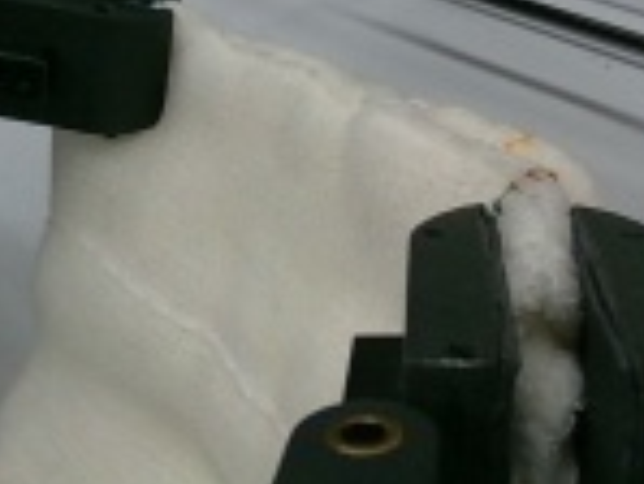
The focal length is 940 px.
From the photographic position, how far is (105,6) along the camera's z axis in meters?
0.166

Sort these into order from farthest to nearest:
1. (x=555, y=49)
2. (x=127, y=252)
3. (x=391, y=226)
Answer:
(x=555, y=49), (x=127, y=252), (x=391, y=226)

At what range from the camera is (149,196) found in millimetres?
167

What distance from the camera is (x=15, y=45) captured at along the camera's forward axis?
16.4 centimetres

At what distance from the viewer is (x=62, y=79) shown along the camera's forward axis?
0.167 meters

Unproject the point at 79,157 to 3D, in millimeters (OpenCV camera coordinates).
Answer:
(-44, -16, 183)

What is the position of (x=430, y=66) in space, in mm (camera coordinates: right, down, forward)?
(32, -52, 274)

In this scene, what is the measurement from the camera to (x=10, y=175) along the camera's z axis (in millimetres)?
314

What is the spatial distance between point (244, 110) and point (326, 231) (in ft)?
0.120

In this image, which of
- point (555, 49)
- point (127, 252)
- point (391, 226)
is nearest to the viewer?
point (391, 226)

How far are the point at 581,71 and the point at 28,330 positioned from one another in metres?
0.164

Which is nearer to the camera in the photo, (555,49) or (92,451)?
(92,451)

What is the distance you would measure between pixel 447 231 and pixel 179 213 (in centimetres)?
8.2

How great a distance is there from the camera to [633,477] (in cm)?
6.9

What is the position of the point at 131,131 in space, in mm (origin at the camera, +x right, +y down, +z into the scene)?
(-33, -20, 173)

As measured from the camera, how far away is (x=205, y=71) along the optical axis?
165mm

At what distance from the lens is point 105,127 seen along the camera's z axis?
173 mm

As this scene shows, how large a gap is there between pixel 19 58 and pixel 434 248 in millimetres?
104

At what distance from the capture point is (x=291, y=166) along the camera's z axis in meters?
0.131

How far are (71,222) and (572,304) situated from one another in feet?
0.397

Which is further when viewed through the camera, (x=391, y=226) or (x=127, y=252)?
(x=127, y=252)

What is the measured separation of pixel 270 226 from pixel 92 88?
0.172 feet
